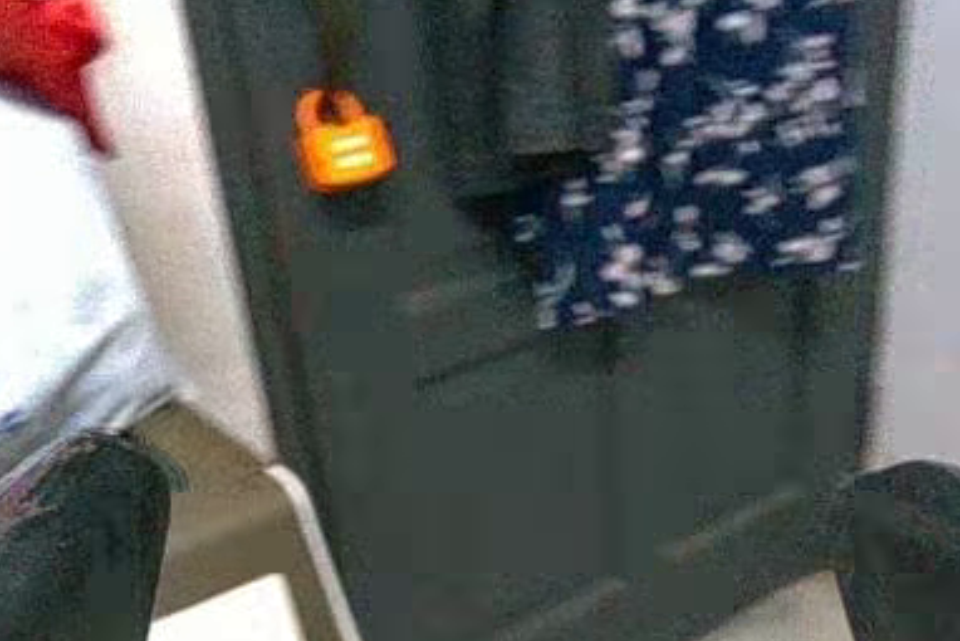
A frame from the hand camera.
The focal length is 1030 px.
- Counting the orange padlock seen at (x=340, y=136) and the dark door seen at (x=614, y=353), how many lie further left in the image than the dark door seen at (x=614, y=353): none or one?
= one
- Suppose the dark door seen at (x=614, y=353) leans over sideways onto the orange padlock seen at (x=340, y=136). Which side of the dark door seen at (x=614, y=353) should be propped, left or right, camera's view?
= left
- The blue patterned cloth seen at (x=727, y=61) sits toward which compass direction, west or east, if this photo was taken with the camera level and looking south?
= west
